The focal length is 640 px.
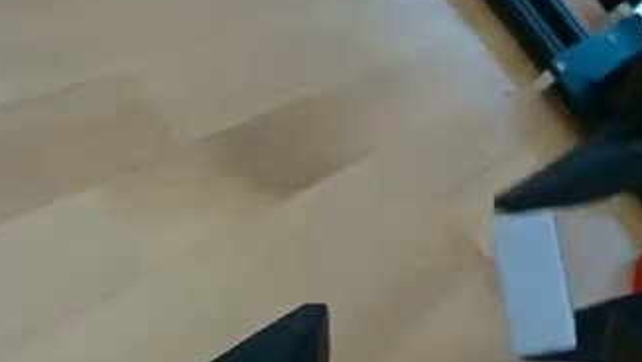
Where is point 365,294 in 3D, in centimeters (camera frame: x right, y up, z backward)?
(2.3, -5.8, -32.6)

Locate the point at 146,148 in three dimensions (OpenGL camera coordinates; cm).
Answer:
(-8.0, 1.5, -31.2)

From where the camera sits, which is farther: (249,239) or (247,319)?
(249,239)

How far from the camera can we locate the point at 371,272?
33.5 centimetres

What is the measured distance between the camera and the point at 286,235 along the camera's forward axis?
0.323 meters

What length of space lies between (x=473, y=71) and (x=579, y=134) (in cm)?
10.8

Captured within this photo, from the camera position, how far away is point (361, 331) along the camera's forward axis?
0.313 metres

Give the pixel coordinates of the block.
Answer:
(534, 280)

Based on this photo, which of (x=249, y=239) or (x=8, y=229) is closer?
(x=8, y=229)

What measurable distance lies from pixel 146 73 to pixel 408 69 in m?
0.178

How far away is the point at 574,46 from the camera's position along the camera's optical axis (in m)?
0.513

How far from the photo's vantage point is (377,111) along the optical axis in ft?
1.311

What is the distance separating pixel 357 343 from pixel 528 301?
16.7 centimetres

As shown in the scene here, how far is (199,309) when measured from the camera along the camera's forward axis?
28.3 centimetres

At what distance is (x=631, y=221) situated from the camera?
471 millimetres

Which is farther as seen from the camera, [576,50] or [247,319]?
[576,50]

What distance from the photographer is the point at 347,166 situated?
0.364 m
